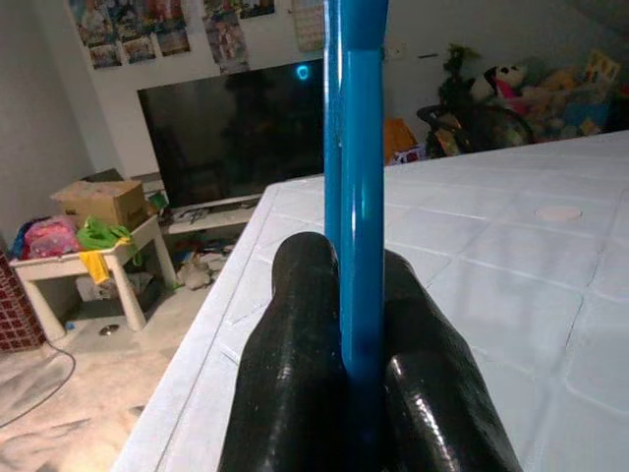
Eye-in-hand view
> how far away is the spot at (308,281) from the camera in this shot
[a] 151 mm [b] 73 mm [c] 17 mm [d] 35 mm
[b]
> Please compare the spot at (188,386) and the spot at (357,373) and say which is nearer to the camera.
[a] the spot at (357,373) [b] the spot at (188,386)
[a]
> Guess how far the spot at (437,244) is from the lens.
[a] 1370 mm [b] 2487 mm [c] 755 mm [d] 416 mm
[d]
> Along the viewing direction, how far away is the spot at (28,334)?
[a] 2438 mm [b] 1678 mm
[b]
